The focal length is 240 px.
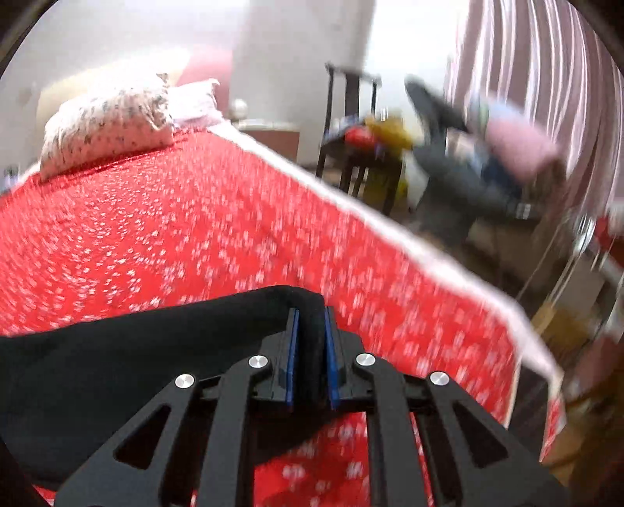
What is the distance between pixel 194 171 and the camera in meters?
0.579

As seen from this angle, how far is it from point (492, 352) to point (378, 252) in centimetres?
21.9

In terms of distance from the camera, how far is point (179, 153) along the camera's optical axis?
743 mm

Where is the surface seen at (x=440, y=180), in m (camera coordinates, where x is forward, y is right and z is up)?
(0.751, 0.461, 0.265)

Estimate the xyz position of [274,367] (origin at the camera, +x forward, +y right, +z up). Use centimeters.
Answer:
(7.2, -1.2, -3.7)

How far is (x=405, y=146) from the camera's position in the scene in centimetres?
119.4

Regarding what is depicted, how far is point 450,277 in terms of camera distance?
0.324 m

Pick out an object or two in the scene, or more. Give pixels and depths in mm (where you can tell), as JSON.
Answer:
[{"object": "pants", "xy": [136, 351]}, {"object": "bedspread", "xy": [175, 226], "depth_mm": 351}, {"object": "cluttered chair", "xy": [363, 133], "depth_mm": 1194}]

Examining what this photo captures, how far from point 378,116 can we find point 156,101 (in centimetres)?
113.0

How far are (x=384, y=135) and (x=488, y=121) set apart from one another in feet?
2.170

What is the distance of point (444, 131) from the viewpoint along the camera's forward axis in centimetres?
86.1

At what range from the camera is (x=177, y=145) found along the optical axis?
0.827 meters

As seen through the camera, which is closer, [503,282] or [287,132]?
[503,282]

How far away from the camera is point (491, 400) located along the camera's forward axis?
14.9 cm

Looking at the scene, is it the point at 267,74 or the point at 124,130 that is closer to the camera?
the point at 124,130

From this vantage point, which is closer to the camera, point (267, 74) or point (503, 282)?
point (503, 282)

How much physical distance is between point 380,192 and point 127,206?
1.547 meters

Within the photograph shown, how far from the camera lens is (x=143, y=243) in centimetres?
30.3
